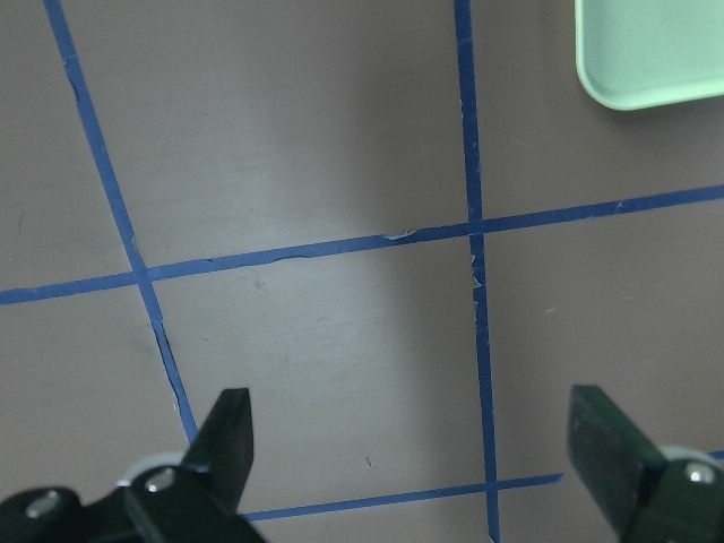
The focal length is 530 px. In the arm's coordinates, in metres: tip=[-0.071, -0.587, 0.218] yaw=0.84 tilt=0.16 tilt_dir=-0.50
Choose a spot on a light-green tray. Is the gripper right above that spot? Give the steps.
Light-green tray: at (647, 53)
Where the gripper would land: (382, 211)
Error right in the image ~ 0.168 m
Error up in the image ~ 0.098 m
Image right, in the arm's axes = (cos(yaw), sin(yaw)) = (cos(0.84), sin(0.84)) = (0.667, 0.745)
Image up, in the arm's axes = (-sin(yaw), cos(yaw)) = (-0.745, 0.667)
Move = error right * image right + error up * image up = 0.168 * (0.667, 0.745) + 0.098 * (-0.745, 0.667) = (0.039, 0.191) m
Target = tip + move = (-0.071, -0.587) + (0.039, 0.191) = (-0.032, -0.396) m
Distance to move = sqrt(0.039**2 + 0.191**2) = 0.195 m
Lined up (within 0.02 m)? 0.195 >= 0.02, so no
